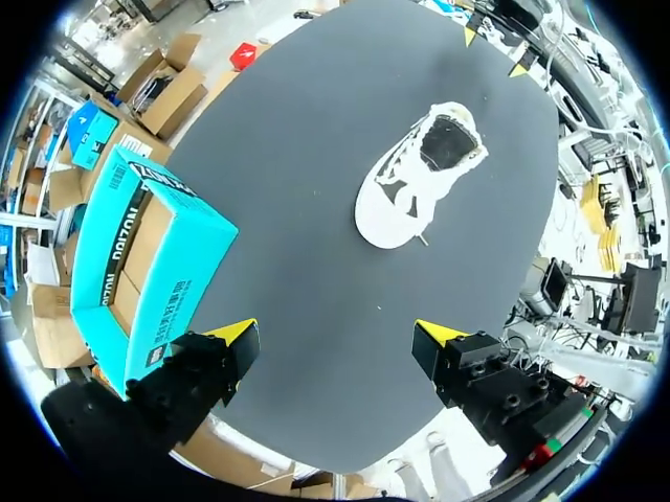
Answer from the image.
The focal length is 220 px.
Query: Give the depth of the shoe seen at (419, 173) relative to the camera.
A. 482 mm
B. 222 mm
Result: B
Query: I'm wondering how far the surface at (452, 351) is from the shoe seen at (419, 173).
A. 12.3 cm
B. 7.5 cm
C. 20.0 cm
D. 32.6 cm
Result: C
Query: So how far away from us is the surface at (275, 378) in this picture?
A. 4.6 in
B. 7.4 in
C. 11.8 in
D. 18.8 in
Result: C
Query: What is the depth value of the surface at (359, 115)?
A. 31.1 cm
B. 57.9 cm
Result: A
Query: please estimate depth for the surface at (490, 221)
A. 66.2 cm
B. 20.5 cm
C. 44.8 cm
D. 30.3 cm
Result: D
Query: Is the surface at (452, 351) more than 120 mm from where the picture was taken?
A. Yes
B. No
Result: B
